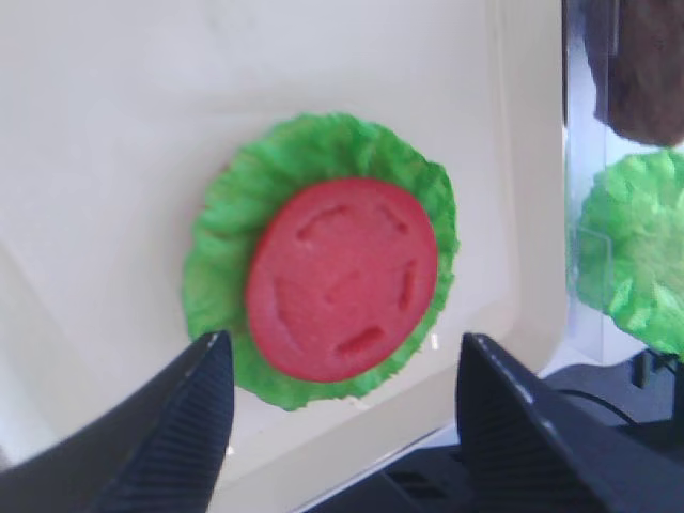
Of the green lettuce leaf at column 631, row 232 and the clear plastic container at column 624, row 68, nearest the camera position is the clear plastic container.
